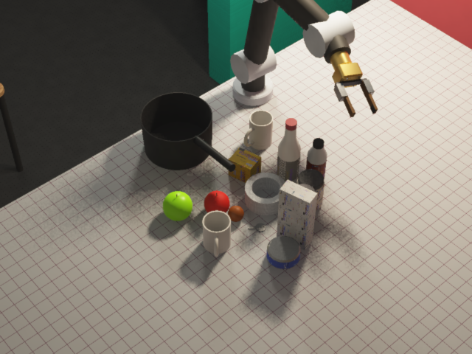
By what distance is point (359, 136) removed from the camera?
244.6cm

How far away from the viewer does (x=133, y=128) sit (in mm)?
3797

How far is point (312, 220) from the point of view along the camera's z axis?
6.905 feet

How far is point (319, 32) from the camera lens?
7.115 ft

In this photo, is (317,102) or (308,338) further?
(317,102)

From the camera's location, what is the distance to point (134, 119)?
12.585ft

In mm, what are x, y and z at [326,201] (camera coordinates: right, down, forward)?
(243, 67, 2274)

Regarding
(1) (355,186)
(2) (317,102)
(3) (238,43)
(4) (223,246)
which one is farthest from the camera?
(3) (238,43)

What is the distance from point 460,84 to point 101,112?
1.82m

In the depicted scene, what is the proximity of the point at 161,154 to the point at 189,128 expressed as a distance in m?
0.18

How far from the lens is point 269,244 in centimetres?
213.0

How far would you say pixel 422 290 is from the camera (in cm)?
207.9

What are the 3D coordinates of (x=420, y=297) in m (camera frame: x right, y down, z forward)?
(0.450, 0.295, 2.064)

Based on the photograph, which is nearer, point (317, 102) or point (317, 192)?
point (317, 192)

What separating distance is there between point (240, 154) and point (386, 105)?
1.713 ft

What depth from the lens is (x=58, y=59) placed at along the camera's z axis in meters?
4.12

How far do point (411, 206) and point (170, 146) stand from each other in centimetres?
66.6
